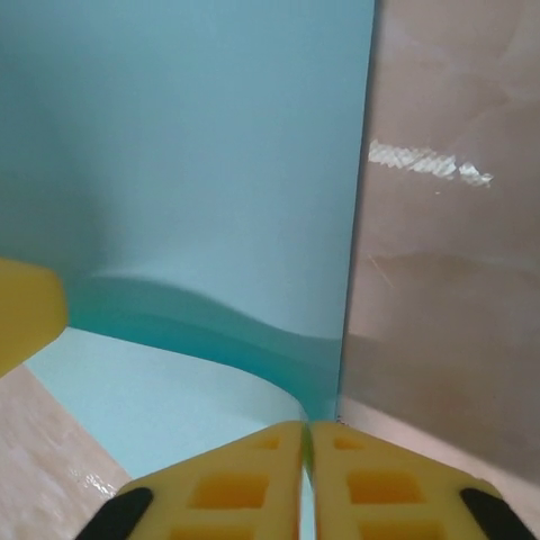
how much sideways and how much vertical for the gripper to target the paper at pixel [174, 141]
=> Left by 0.032 m / up by 0.055 m.
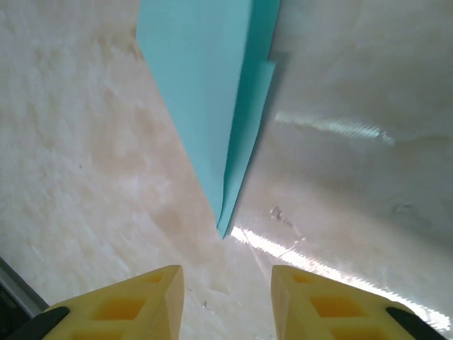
how much sideways and how much vertical for the gripper to target the paper at pixel [213, 81]
=> Left by 0.007 m / up by 0.052 m.
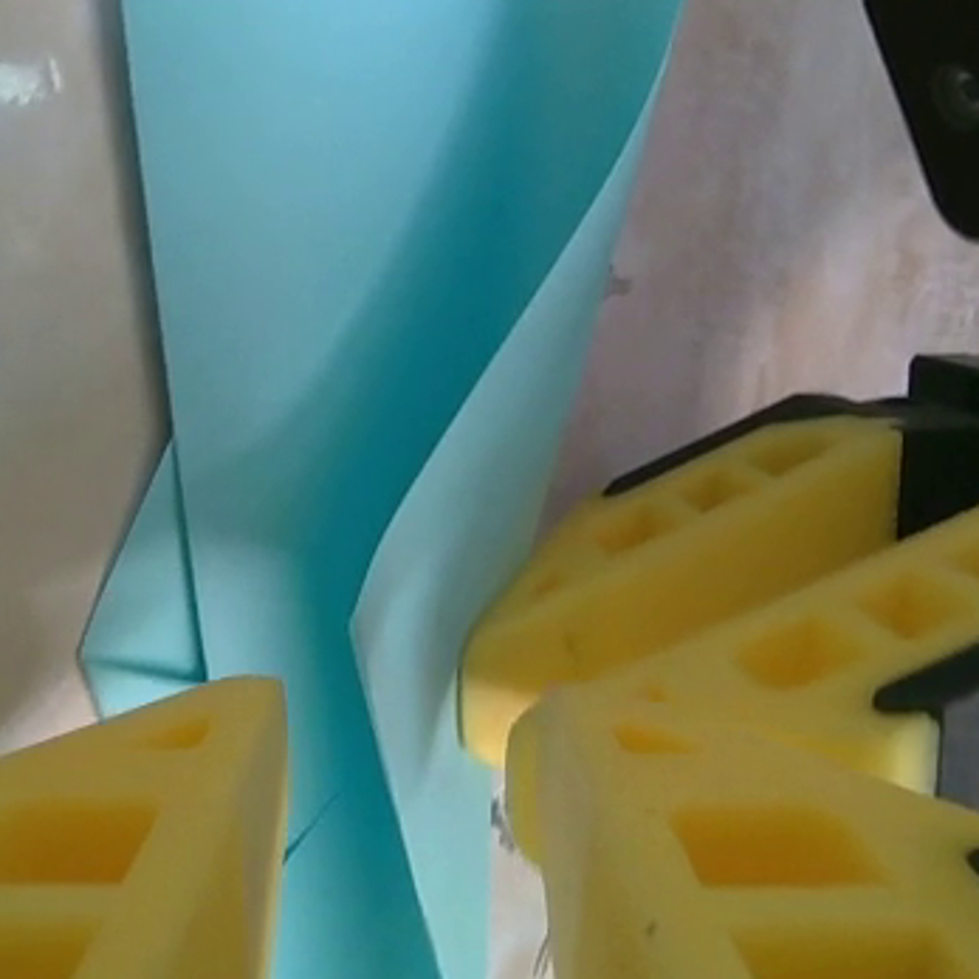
how much sideways and how much vertical for the gripper to target the paper at pixel [387, 128]
=> Left by 0.003 m / up by 0.038 m.
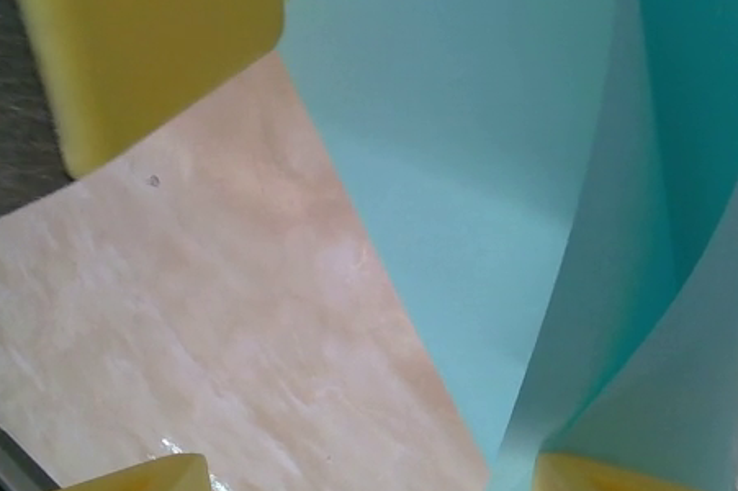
how much sideways and how much vertical for the gripper to target the curled sheet at pixel [526, 38]
=> Right by 0.028 m / up by 0.055 m.
